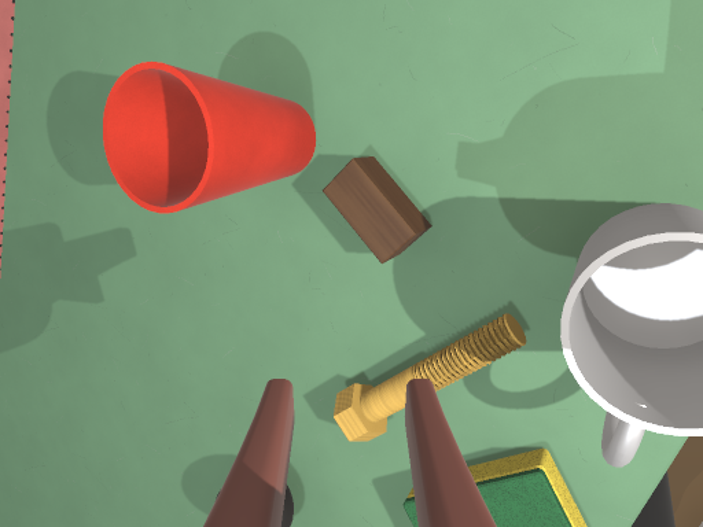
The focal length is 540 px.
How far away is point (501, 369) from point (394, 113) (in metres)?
0.160

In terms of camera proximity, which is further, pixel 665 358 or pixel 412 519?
pixel 412 519

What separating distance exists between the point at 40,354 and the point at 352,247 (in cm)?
35.1

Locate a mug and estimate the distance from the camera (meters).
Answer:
[640, 325], 0.270 meters

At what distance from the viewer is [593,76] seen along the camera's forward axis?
0.259 meters

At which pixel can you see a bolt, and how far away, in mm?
(441, 368), 300 mm

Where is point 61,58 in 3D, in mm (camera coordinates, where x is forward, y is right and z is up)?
(412, -222, 157)

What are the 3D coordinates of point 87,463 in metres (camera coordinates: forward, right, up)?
(0.509, -0.250, -0.189)

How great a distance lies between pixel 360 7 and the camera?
30.2 cm

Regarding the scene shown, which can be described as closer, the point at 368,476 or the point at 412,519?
the point at 412,519

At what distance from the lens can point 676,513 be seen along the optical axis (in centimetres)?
99.2

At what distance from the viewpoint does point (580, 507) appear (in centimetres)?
30.8

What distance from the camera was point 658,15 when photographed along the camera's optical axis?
0.798 ft

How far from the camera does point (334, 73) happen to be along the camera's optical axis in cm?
31.7

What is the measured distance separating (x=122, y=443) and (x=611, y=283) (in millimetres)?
422

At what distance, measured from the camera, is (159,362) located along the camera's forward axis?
43.6 centimetres

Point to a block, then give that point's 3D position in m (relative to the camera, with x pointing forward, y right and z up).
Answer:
(376,207), at (0.291, 0.014, 0.030)

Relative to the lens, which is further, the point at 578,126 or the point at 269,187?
the point at 269,187

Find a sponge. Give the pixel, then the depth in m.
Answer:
(521, 493), 0.291 m

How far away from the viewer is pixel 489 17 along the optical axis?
0.274m

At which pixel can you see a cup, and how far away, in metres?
(176, 142), 0.295 metres

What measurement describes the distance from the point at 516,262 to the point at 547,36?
4.54 inches
